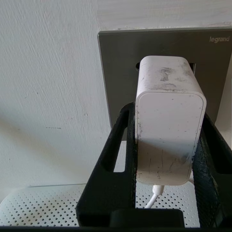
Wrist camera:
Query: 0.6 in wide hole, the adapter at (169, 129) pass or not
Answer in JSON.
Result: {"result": false}
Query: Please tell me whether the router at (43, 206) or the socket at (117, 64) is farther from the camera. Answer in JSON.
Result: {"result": "router"}
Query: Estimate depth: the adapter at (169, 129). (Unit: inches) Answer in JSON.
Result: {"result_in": 3.8}
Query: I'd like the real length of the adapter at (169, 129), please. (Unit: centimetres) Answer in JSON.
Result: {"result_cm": 7.2}
